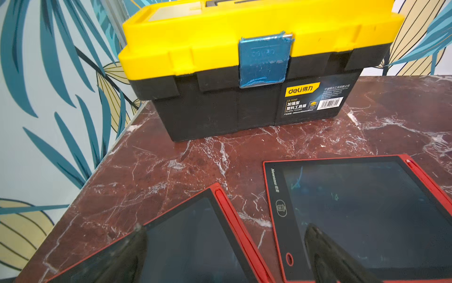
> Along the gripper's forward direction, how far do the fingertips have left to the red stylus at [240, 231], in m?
I'd say 0.063 metres.
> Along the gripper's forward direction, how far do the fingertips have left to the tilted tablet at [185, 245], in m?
I'd say 0.055 metres.
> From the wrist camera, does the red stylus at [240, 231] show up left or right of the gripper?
right
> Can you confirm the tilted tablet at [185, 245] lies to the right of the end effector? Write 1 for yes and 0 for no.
0
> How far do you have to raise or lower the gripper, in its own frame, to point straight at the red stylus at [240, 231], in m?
Shift 0.091 metres down.
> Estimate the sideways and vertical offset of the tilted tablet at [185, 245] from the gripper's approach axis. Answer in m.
Move 0.048 metres left and 0.102 metres down.
